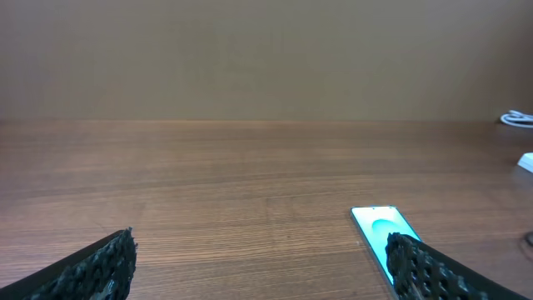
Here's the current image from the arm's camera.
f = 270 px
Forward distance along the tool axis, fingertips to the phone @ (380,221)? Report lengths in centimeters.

21.0

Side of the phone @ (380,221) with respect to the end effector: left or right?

right

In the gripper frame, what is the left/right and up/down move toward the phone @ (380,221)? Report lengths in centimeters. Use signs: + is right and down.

[15.1, 16.9]

